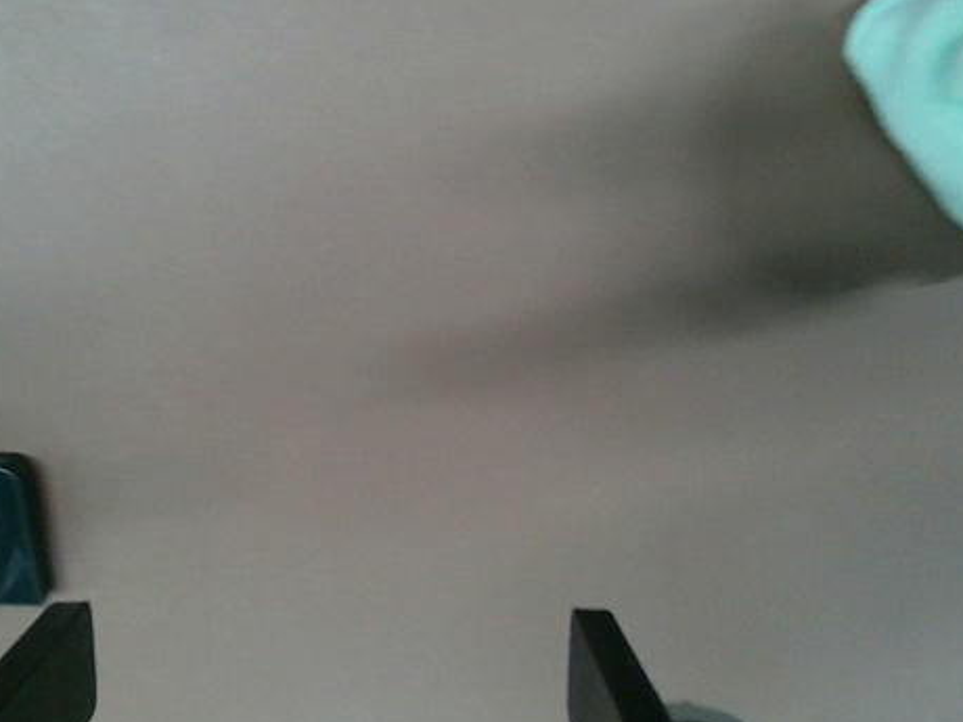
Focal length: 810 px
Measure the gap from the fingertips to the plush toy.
around 25.5 centimetres
